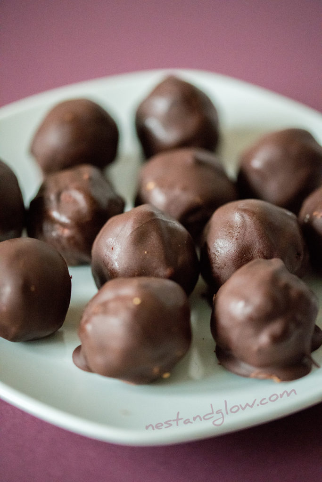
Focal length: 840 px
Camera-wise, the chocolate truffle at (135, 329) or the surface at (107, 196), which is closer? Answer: the chocolate truffle at (135, 329)
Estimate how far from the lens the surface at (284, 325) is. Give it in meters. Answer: 0.220 meters
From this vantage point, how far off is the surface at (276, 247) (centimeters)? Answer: 24.6 centimeters
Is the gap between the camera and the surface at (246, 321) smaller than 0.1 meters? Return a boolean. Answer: false
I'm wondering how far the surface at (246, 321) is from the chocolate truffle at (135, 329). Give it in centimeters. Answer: 3.0 centimeters
